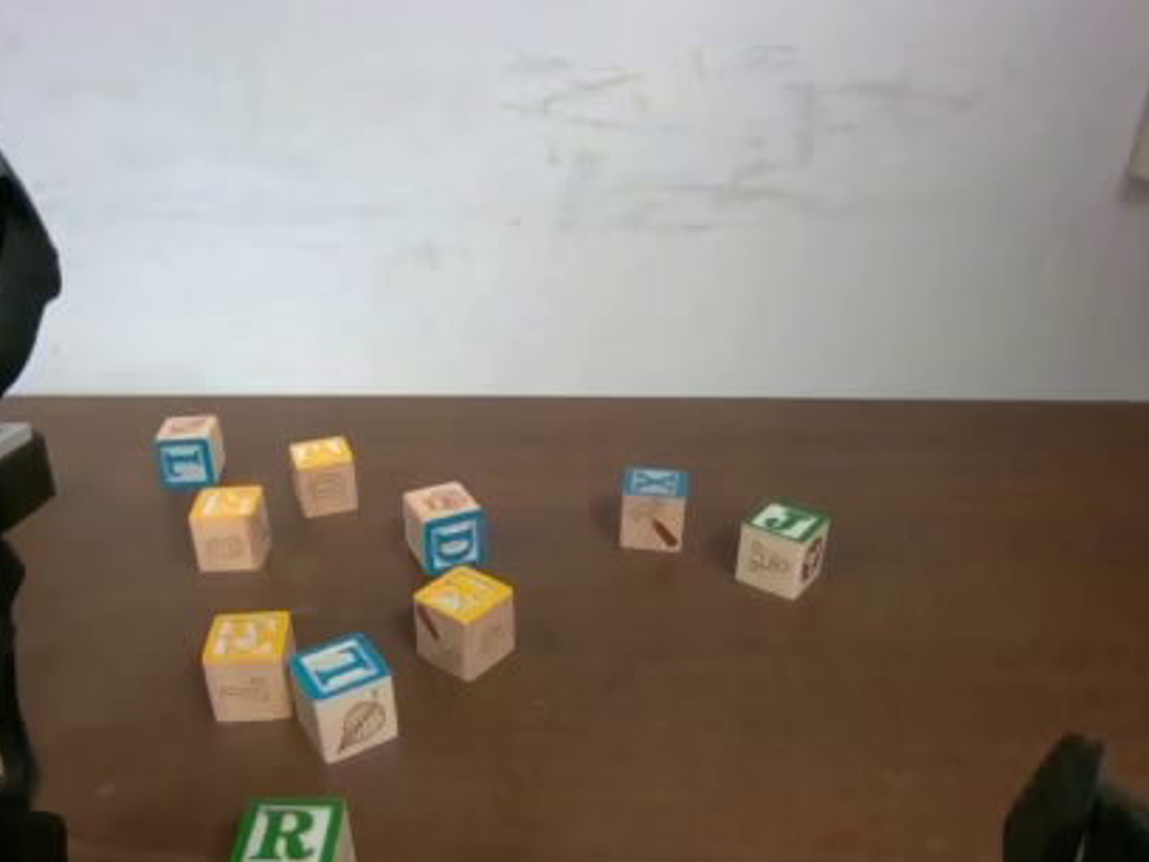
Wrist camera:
In this image, is the yellow-faced cube seen at (x=463, y=607) narrower than 10 cm? (Y/N)
Y
Is the green-bordered cube seen at (x=294, y=843) or is the yellow-faced cube seen at (x=463, y=607) the farther one from the camera?
The yellow-faced cube
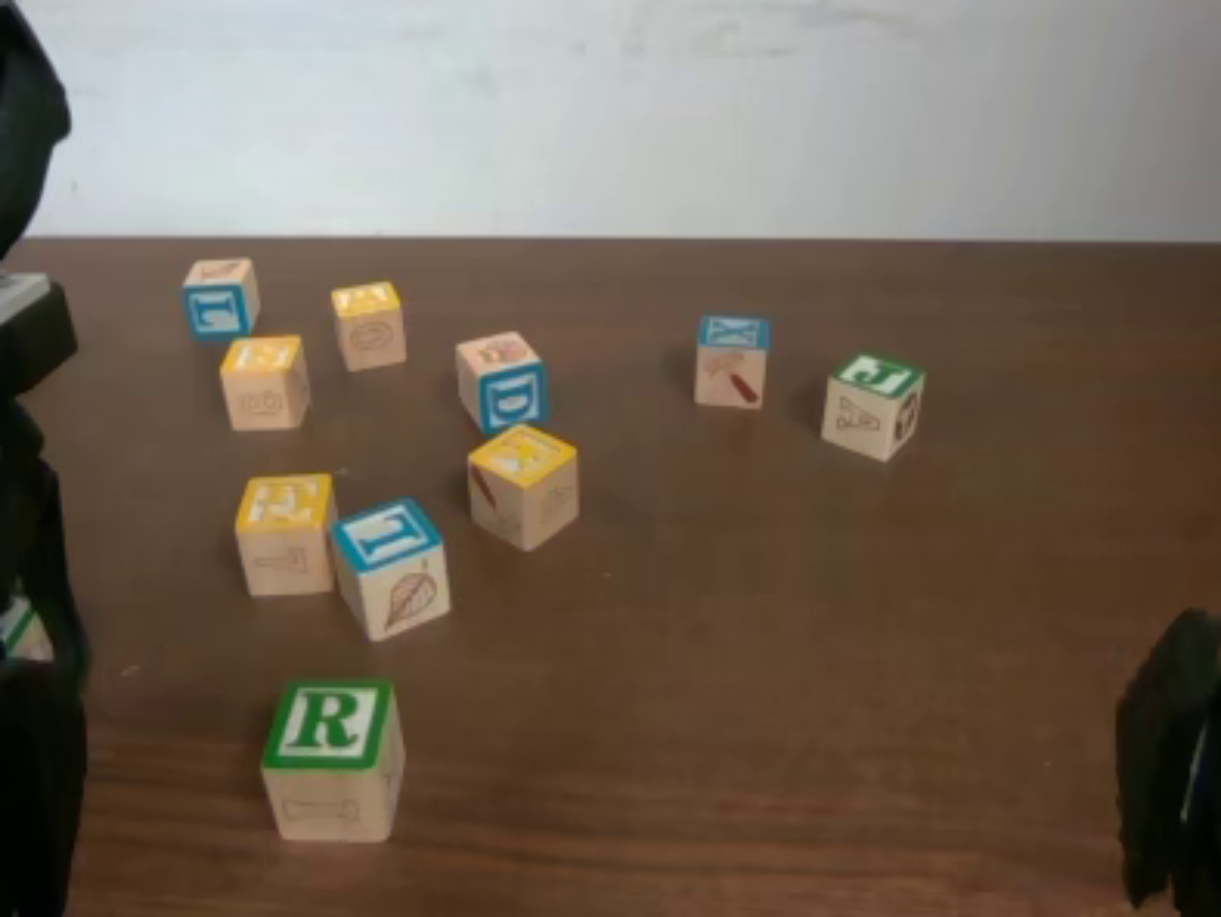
Is the yellow-faced cube seen at (x=522, y=469) or is the green-bordered cube seen at (x=336, y=729) the farther one from the camera?
The yellow-faced cube
